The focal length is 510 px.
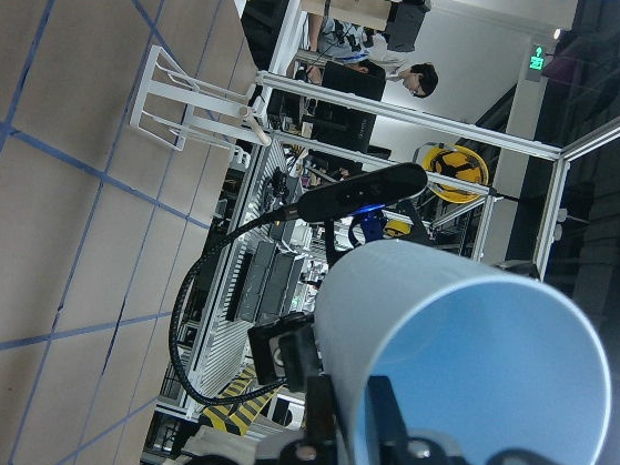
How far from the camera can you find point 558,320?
169 mm

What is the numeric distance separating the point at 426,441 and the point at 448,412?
8.8 cm

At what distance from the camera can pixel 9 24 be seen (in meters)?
0.479

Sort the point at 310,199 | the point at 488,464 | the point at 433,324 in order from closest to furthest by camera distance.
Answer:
the point at 488,464
the point at 433,324
the point at 310,199

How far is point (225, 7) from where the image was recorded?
3.456 ft

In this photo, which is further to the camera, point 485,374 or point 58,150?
point 58,150

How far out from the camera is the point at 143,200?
92.5 centimetres

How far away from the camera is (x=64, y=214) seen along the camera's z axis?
26.64 inches

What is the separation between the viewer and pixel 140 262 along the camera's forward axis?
99.4cm

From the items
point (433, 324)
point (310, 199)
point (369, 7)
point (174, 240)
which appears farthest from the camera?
point (369, 7)

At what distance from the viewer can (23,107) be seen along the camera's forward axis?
53.3 cm

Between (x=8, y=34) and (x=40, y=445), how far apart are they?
0.621 metres

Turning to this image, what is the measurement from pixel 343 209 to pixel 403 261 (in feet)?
0.506

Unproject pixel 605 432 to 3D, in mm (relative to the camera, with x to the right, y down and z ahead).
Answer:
(91, 62, 159)

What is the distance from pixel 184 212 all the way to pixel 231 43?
403mm

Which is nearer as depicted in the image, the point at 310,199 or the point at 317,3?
the point at 310,199

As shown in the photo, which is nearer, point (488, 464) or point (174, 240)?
point (488, 464)

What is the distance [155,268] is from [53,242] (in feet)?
1.410

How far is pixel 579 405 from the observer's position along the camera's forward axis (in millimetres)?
166

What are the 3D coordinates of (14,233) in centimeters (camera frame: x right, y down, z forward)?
(-33.4, 0.1, 58.1)

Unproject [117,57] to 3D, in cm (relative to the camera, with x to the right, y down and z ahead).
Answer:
(-26.1, -23.7, 68.9)

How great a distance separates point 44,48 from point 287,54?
1.957 metres

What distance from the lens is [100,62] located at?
652 millimetres
